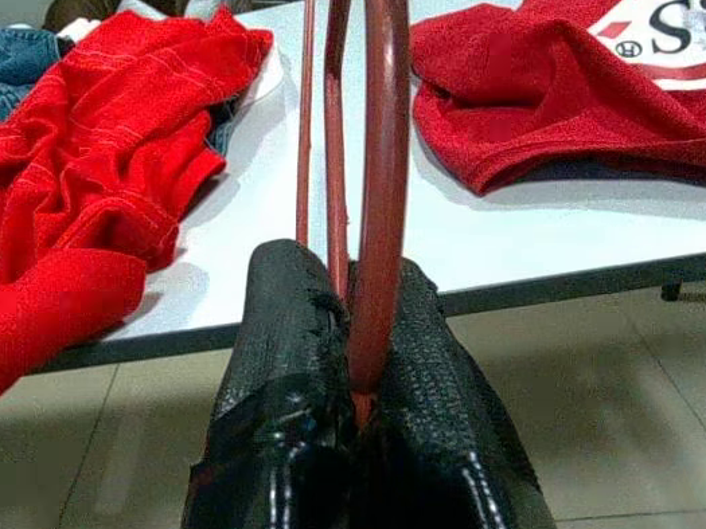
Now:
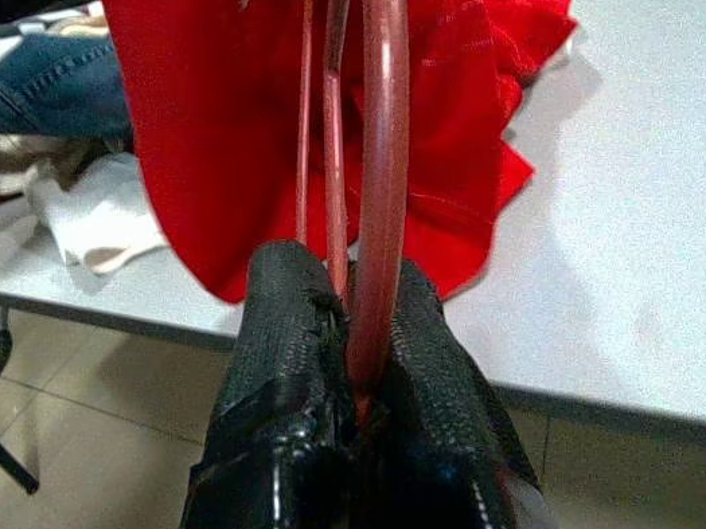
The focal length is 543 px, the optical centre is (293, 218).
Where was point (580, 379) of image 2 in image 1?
hidden
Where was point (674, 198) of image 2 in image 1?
[357, 164]
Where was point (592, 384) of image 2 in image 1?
hidden
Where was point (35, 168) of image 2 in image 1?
out of view
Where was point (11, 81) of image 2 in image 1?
out of view
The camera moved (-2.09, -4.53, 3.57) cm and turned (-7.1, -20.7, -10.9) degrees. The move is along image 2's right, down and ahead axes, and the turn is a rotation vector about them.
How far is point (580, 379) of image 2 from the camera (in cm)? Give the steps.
Match in image 1: hidden, so can't triangulate
Estimated depth ≈ 20.6 cm
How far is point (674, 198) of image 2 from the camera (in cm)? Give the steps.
Match in image 1: (357, 164)
Lens distortion: small
With the camera's turn undone = (357, 164) rotated by (7.1, 20.7, 10.9) degrees = (596, 119)
Shift in y = 119 - 198 = -79 px
Pixels from centre = 119 - 218 = -99 px
Depth = (focal length * move down - pixels from centre * move ahead) / shift = (543 * (-4.53) - (-99) * 3.57) / (-79) = (-2459.79 - (-353.43)) / (-79) = -2106.36 / (-79) = 26.7 cm
